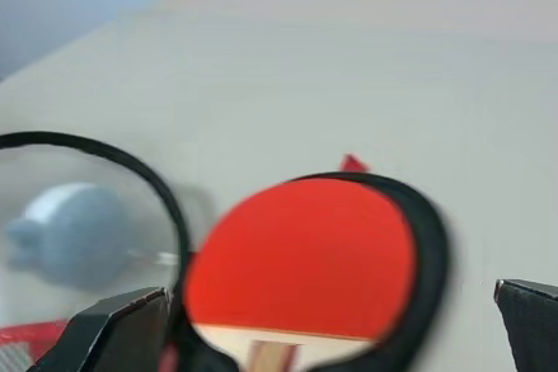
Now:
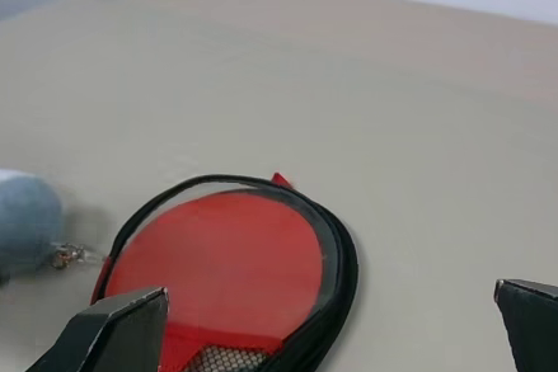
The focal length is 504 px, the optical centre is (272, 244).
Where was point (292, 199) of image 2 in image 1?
[370, 185]
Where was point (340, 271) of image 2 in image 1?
[432, 255]
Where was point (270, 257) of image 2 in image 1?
[353, 246]
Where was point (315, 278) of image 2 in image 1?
[406, 265]
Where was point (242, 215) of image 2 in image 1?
[318, 206]
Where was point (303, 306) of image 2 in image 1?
[396, 296]
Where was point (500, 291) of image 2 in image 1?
on the gripper
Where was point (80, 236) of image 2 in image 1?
[155, 243]
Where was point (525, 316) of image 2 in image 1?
on the gripper
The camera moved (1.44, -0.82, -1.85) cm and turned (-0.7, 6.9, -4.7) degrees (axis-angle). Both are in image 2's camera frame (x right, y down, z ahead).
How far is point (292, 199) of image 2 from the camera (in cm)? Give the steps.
Match in image 1: (370, 185)
Lens distortion: small
With the camera's turn undone = (370, 185) rotated by (0.7, -6.9, 4.7) degrees = (313, 185)
Parallax in x = 313 − 292 = 21 px
Pixels from centre = 313 − 272 = 41 px
Depth = (focal length × move right − pixels from centre × move ahead) / parallax = (504 × 1.44 − 41 × (-1.85)) / 21 = (725.76 − (-75.85)) / 21 = 801.61 / 21 = 38.2 cm
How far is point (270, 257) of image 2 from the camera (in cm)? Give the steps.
Match in image 1: (353, 246)
Lens distortion: small
With the camera's turn undone = (353, 246) rotated by (0.7, -6.9, 4.7) degrees = (292, 244)
Parallax in x = 292 − 270 = 22 px
Pixels from centre = 292 − 272 = 20 px
Depth = (focal length × move right − pixels from centre × move ahead) / parallax = (504 × 1.44 − 20 × (-1.85)) / 22 = (725.76 − (-37)) / 22 = 762.76 / 22 = 34.7 cm
